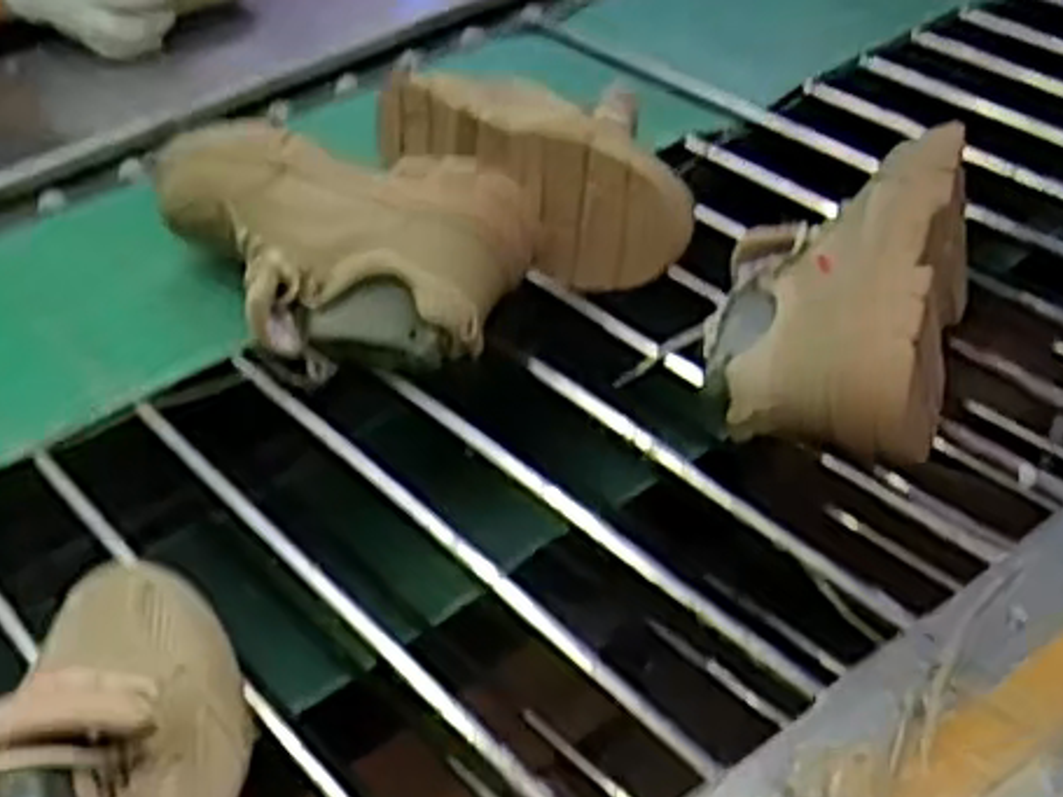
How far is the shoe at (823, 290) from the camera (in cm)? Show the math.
Opposite edges: (903, 142), (903, 466)
Actual size across the view ≈ 19.9 cm
Apparent size = 466 − 142 = 324 px
Focal length ≈ 1340 px
Depth = focal length × actual size ÷ apparent size = 1340 × 19.9 ÷ 324 = 82.3 cm
